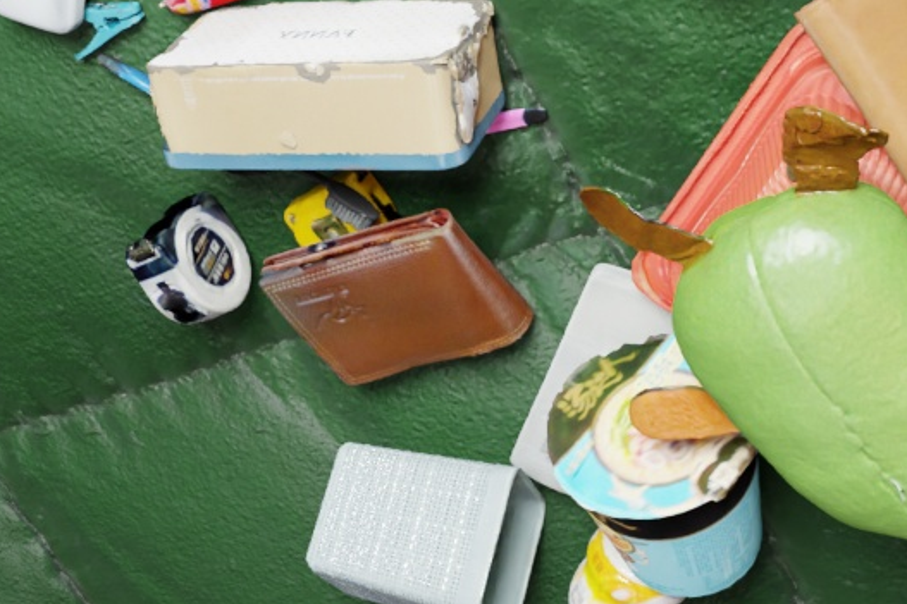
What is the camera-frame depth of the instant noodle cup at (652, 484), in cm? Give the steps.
Edge pixels: (582, 364), (738, 581)
Physical span parallel to the image plane ≈ 14.1 cm
Span in pixels = √((738 - 582)² + (581 - 364)²) = 267 px
Focal length ≈ 1580 px
Depth = focal length · physical span / span in pixels = 1580 · 14.1 / 267 = 83.4 cm
